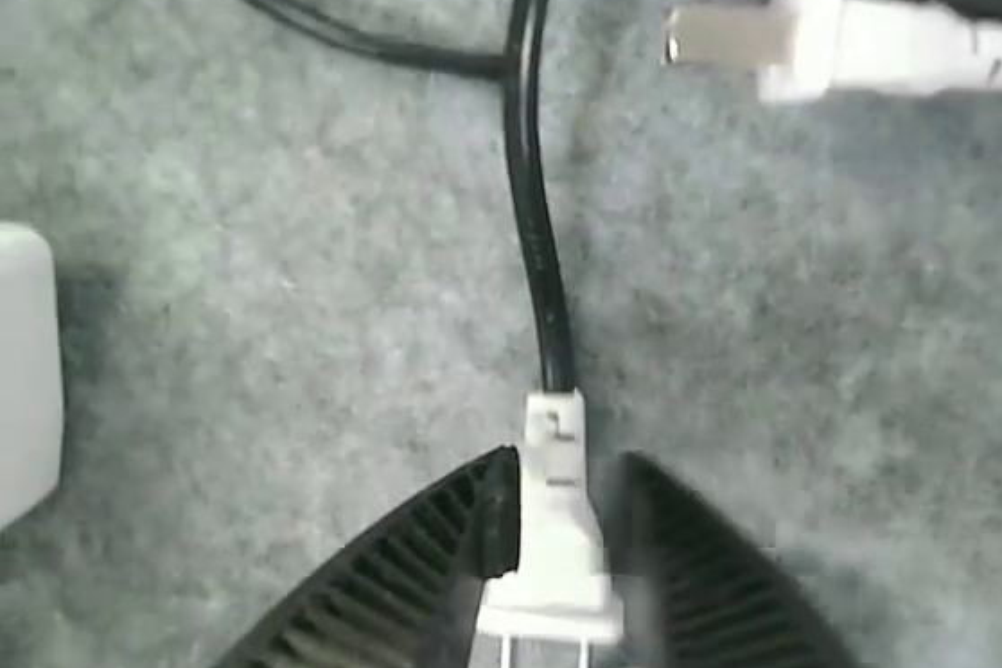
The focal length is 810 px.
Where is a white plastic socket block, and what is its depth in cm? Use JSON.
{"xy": [33, 455], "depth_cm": 15.0}
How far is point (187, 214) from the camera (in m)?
0.15
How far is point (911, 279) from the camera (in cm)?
13.4
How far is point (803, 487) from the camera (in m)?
0.14
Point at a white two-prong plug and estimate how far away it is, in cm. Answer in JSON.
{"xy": [561, 598], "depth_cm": 14.1}
